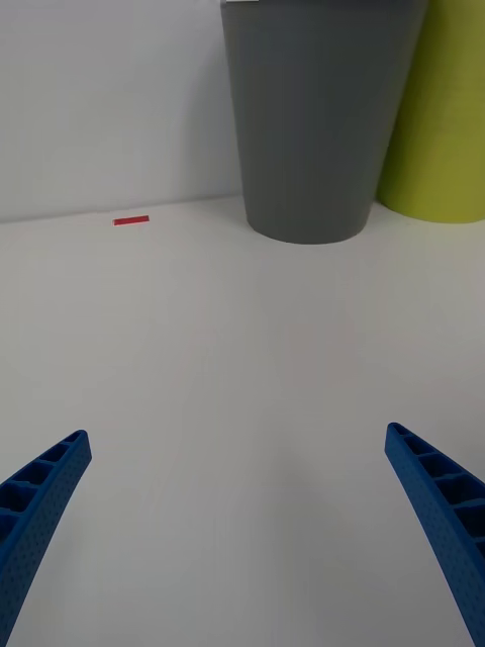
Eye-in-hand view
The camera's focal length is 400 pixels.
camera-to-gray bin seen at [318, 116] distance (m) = 0.375
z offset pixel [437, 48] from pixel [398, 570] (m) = 0.209
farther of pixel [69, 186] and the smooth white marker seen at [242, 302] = no smooth white marker visible
